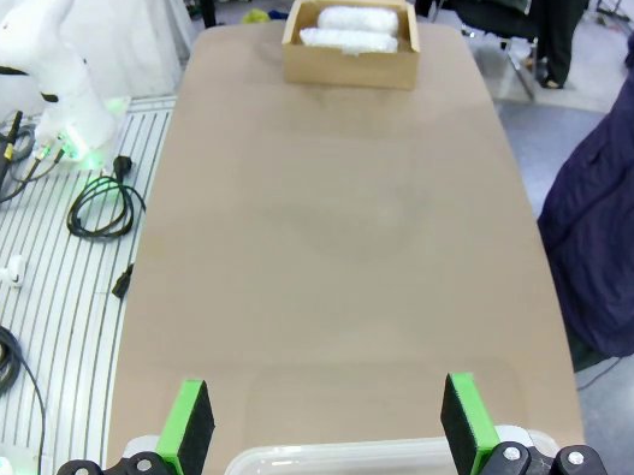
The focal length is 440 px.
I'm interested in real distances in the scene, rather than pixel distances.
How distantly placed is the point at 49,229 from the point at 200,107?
0.40 meters

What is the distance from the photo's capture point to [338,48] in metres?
0.72

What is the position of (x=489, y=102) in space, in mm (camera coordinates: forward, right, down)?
(772, 327, -261)

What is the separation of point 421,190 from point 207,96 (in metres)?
0.43

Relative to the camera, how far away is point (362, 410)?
48.1cm

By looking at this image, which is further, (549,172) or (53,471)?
(549,172)

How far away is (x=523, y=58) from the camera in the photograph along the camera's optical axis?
96.39 inches

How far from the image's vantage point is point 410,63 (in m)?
0.74

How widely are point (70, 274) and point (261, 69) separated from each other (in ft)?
1.78

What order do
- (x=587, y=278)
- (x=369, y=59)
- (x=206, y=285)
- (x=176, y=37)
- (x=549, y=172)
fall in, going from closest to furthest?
(x=206, y=285)
(x=587, y=278)
(x=369, y=59)
(x=549, y=172)
(x=176, y=37)

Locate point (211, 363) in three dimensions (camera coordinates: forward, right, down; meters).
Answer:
(0.514, -0.131, 0.154)

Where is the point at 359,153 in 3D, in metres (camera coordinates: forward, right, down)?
(0.696, 0.067, -0.136)

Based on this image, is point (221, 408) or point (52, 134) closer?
point (221, 408)

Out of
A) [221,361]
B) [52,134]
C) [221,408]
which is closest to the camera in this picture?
[221,408]

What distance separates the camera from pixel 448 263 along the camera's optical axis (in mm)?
585

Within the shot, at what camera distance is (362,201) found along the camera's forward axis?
2.110 ft

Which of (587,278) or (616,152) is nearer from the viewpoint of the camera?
(616,152)

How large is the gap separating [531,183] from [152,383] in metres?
1.87

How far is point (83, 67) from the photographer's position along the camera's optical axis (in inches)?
30.55

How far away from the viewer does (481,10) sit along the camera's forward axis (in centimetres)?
197.2

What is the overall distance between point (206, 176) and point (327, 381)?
1.219 feet

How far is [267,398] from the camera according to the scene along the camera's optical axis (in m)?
0.49

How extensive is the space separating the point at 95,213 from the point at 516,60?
2577 mm
